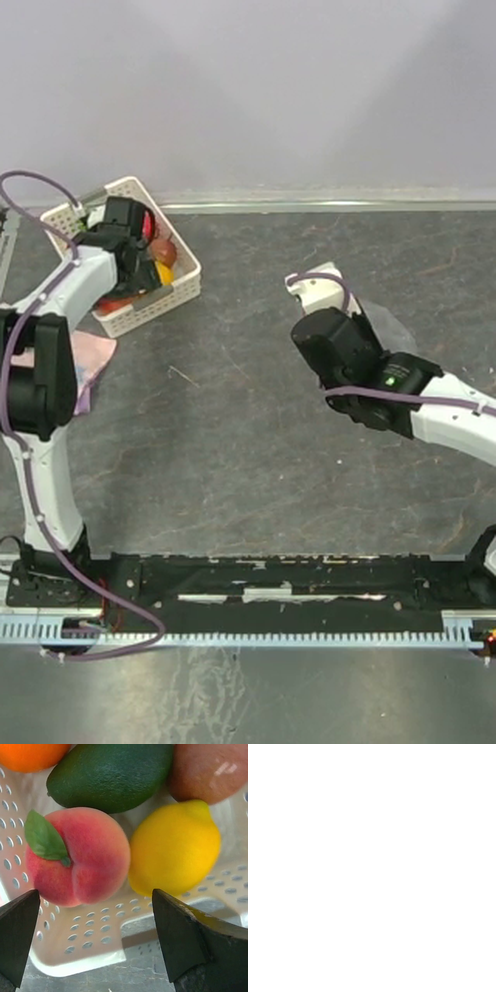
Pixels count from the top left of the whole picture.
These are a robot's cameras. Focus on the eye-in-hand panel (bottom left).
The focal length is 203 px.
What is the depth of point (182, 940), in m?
0.096
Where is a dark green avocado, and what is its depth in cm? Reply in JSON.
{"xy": [110, 775], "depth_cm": 13.5}
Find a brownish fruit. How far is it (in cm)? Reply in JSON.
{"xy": [213, 770], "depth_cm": 13.5}
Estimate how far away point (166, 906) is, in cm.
11.7
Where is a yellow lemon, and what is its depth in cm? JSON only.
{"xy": [174, 850], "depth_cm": 14.2}
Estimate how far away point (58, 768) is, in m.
0.149
